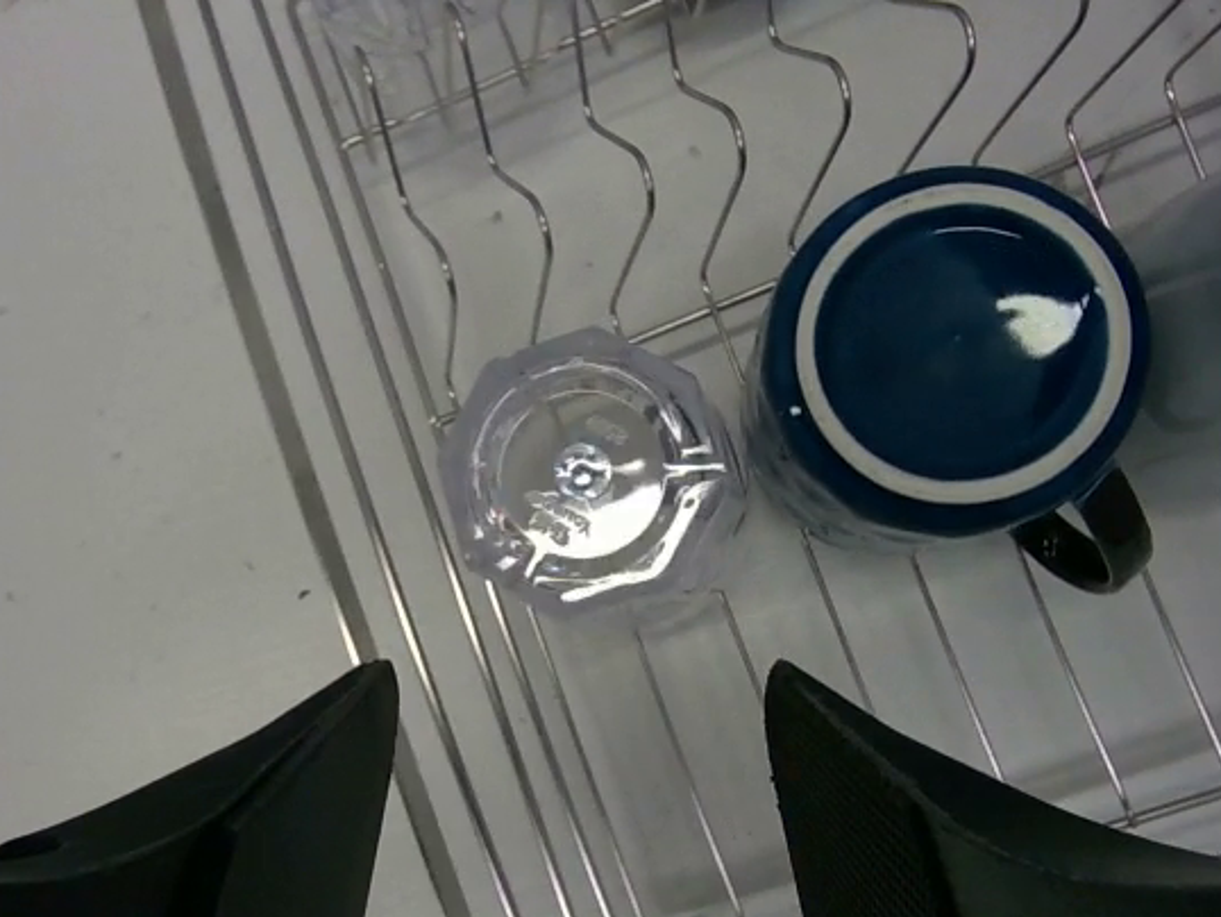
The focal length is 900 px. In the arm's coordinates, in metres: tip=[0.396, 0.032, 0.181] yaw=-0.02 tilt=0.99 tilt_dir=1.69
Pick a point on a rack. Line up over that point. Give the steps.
Rack: at (557, 141)
Spot straight below the gripper: (675, 655)
Offset right in the picture ≈ -0.041 m
Offset up in the picture ≈ 0.186 m
Picture right, in the arm's axes = (cos(yaw), sin(yaw)) = (cos(-0.02), sin(-0.02)) = (1.000, -0.020)
Picture up, in the arm's axes = (-sin(yaw), cos(yaw)) = (0.020, 1.000)
Move = offset right × picture right + offset up × picture up = -0.041 × (1.000, -0.020) + 0.186 × (0.020, 1.000) = (-0.037, 0.187) m
New position = tip + move = (0.396, 0.032) + (-0.037, 0.187) = (0.359, 0.219) m
Length of the move = √((-0.037)² + 0.187²) = 0.191 m
Lined up before the move (within 0.02 m)? 0.191 ≥ 0.02, so no
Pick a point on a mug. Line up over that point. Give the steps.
Mug: at (952, 362)
Spot straight below the gripper: (675, 655)
Offset right in the picture ≈ 0.072 m
Offset up in the picture ≈ 0.064 m
Picture right, in the arm's axes = (cos(yaw), sin(yaw)) = (cos(-0.02), sin(-0.02)) = (1.000, -0.020)
Picture up, in the arm's axes = (-sin(yaw), cos(yaw)) = (0.020, 1.000)
Move = offset right × picture right + offset up × picture up = 0.072 × (1.000, -0.020) + 0.064 × (0.020, 1.000) = (0.073, 0.063) m
New position = tip + move = (0.396, 0.032) + (0.073, 0.063) = (0.469, 0.095) m
Length of the move = √(0.073² + 0.063²) = 0.096 m
Lined up before the move (within 0.02 m)? 0.096 ≥ 0.02, so no
